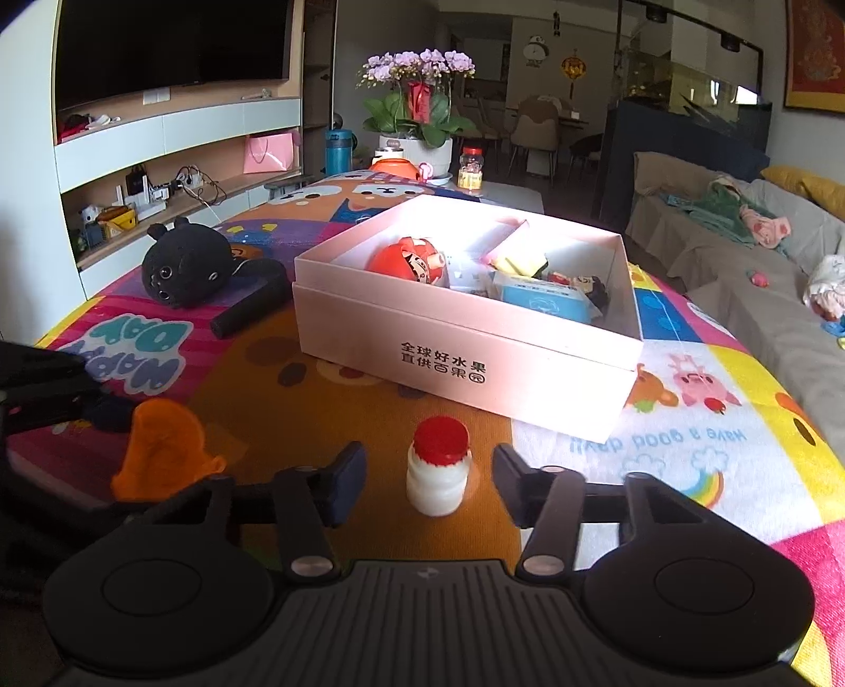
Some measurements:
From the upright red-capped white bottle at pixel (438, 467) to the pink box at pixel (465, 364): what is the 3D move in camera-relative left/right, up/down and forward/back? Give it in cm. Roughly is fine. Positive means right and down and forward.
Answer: (2, -3, 8)
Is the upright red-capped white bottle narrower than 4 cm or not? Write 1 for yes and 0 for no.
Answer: 1
